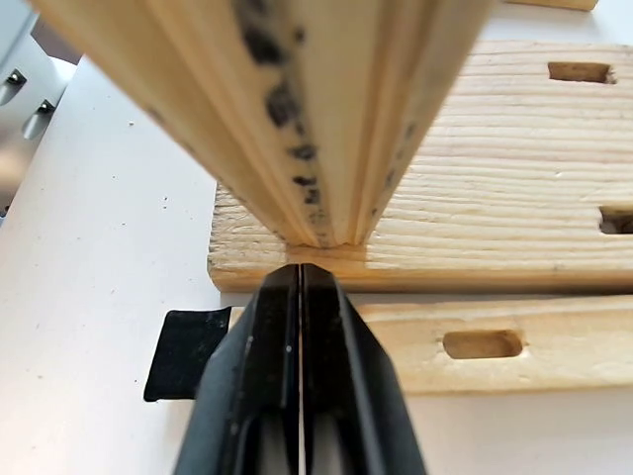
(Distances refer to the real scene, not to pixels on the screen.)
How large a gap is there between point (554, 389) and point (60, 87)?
29.8 centimetres

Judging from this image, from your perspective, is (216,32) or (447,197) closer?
(216,32)

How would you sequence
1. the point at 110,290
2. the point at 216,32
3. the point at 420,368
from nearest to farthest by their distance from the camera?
the point at 216,32 < the point at 420,368 < the point at 110,290

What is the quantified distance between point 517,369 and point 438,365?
0.081ft

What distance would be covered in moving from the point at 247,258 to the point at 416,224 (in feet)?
0.210

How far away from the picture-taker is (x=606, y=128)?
123mm

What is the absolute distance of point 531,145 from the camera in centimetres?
12.2

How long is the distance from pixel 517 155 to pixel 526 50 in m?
0.065

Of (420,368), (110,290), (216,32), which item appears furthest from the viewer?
(110,290)

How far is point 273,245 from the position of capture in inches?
4.28

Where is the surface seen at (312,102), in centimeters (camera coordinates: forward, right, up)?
(4.8, 0.0, 2.4)

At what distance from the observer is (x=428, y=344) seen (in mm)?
99

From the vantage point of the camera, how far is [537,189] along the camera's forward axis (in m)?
0.115

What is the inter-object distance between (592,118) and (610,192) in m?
0.037

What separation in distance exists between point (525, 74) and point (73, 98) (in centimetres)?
25.4

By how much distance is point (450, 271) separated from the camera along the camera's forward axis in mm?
107

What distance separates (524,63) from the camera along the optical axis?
0.139 metres

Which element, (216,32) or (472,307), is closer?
(216,32)

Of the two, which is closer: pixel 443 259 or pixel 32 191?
pixel 443 259

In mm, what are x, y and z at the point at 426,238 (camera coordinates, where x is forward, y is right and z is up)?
(110, 42, 6)

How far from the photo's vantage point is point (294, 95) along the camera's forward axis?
0.047 m

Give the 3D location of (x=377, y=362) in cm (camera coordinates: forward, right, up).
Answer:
(6.1, 1.3, -2.2)

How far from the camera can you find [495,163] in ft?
0.392
